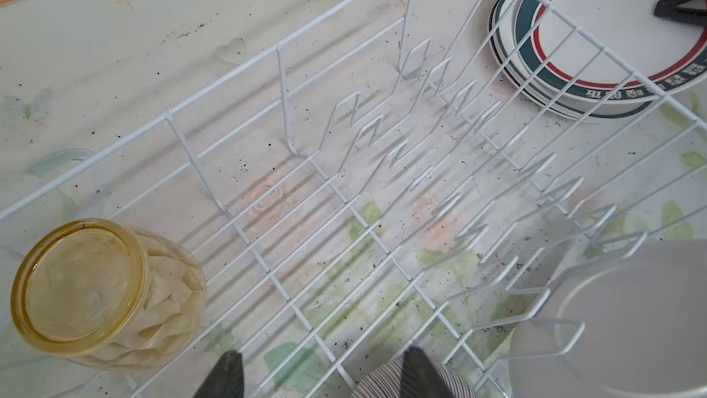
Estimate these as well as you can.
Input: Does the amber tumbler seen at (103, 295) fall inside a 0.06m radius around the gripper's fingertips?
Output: no
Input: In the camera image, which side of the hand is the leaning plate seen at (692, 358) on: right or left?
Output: right
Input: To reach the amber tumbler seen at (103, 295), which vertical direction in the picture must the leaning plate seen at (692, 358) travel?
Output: up
